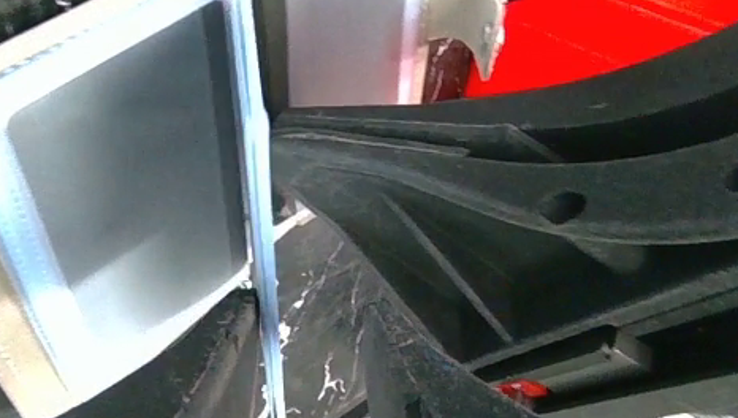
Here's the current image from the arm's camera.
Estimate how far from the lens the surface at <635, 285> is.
14.1cm
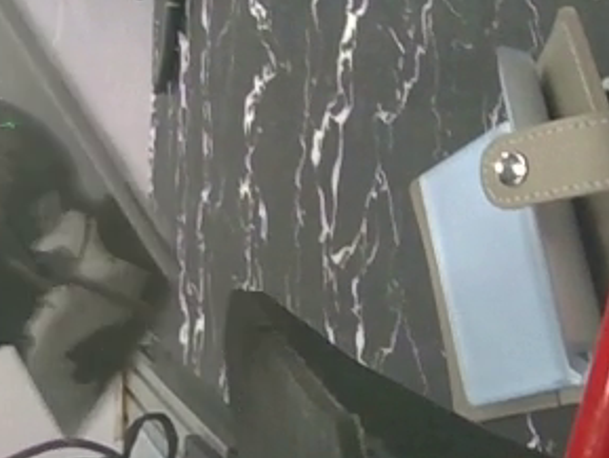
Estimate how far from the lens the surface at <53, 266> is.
18.6cm
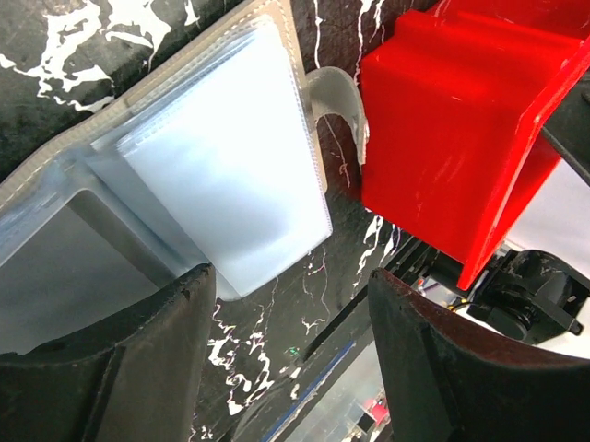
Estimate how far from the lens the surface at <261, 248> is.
15.4cm
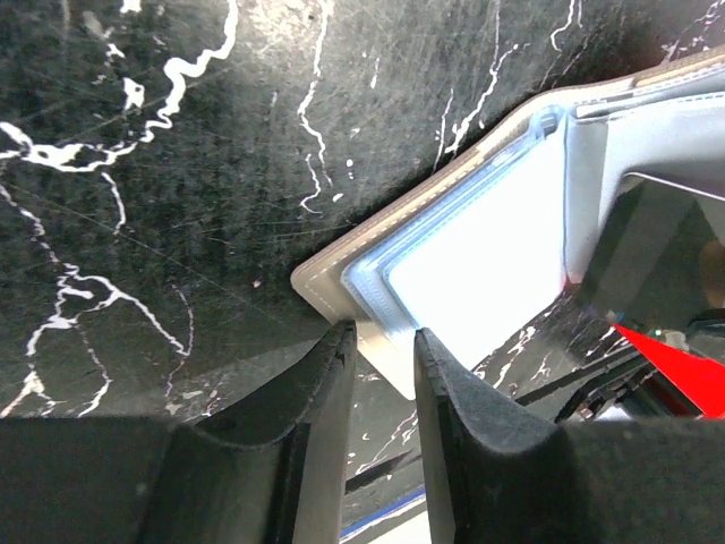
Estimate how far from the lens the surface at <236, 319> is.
12.7cm
